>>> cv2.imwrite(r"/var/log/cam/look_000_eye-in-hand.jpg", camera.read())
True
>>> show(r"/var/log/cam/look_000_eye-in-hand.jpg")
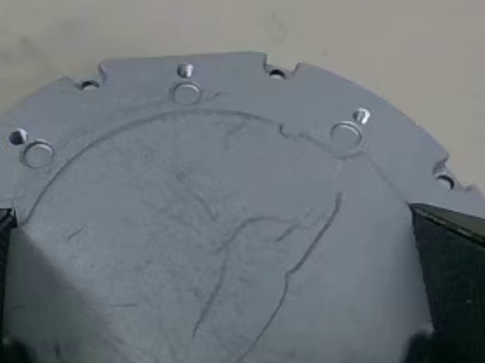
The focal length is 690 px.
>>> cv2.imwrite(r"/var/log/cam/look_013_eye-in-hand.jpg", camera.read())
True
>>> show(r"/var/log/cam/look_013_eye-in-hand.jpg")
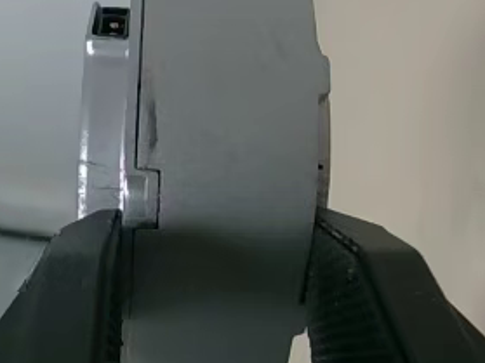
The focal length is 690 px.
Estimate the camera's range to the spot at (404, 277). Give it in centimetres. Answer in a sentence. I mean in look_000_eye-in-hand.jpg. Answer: The estimated depth of the spot at (404, 277) from the camera is 9.8 cm.
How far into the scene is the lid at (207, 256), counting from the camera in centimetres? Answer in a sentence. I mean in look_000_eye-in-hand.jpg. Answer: The lid at (207, 256) lies at roughly 9.5 cm from the camera.
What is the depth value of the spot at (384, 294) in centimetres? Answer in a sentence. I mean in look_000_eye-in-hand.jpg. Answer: Looking through the camera, the spot at (384, 294) is about 9.6 cm away.
